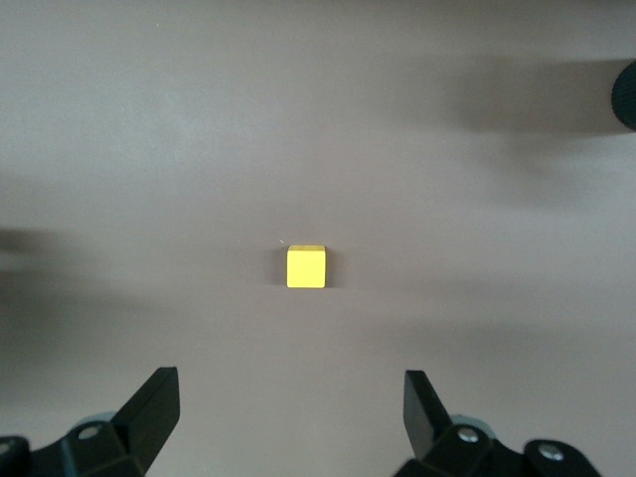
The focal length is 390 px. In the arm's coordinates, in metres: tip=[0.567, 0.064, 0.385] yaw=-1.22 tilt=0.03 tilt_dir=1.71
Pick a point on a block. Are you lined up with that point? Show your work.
Block: at (306, 266)
Where the gripper would land: (318, 257)
Error right in the picture ≈ -0.015 m
Error up in the picture ≈ -0.013 m
Picture right, in the arm's axes = (cos(yaw), sin(yaw)) = (cos(-1.22), sin(-1.22)) = (0.344, -0.939)
Picture up, in the arm's axes = (-sin(yaw), cos(yaw)) = (0.939, 0.344)
Move = error right × picture right + error up × picture up = -0.015 × (0.344, -0.939) + (-0.013) × (0.939, 0.344) = (-0.017, 0.010) m
Goal = tip + move = (0.567, 0.064) + (-0.017, 0.010) = (0.550, 0.074) m
Length of the move = √((-0.017)² + 0.010²) = 0.01972 m
Lined up (within 0.02 m)? 0.01972 < 0.02, so yes
